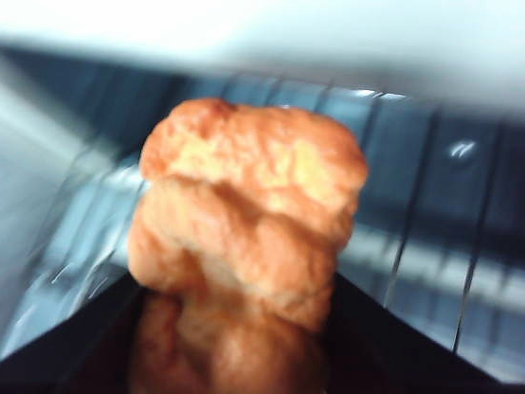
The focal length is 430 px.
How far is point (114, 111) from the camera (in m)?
0.24
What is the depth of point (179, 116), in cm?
9.1
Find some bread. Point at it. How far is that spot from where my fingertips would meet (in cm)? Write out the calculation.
Where the fingertips would meet: pixel (232, 267), depth ≈ 12.3 cm
Bread: pixel (245, 243), depth ≈ 8.0 cm
Ahead = object depth - fingertip depth = 8.0 - 12.3 = -4.3 cm
Right of the fingertips ≈ 0.2 cm
Down from the fingertips ≈ -1.5 cm
Distance = sqrt(ahead^2 + right^2 + down^2) = sqrt((-4.3)^2 + 0.2^2 + (-1.5)^2) = 4.6 cm
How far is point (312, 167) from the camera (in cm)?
8.6
